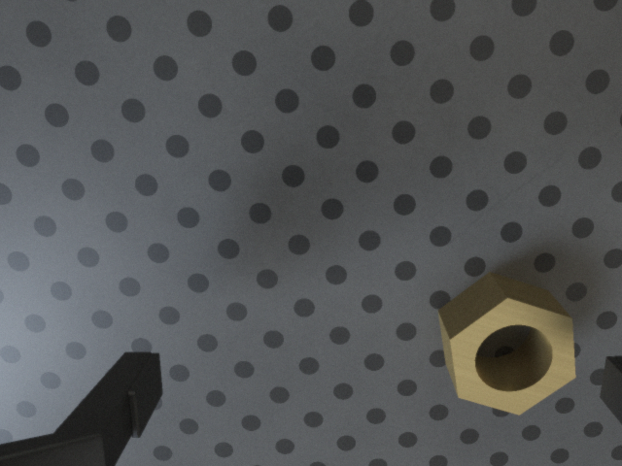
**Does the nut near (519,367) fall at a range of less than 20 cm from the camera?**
Yes.

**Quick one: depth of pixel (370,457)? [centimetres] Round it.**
The camera is 15 cm from pixel (370,457).

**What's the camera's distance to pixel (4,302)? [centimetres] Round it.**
The camera is 13 cm from pixel (4,302).

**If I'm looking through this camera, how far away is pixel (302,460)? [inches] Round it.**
I'd say 6 in.

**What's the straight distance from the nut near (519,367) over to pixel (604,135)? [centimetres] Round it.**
Roughly 5 cm.

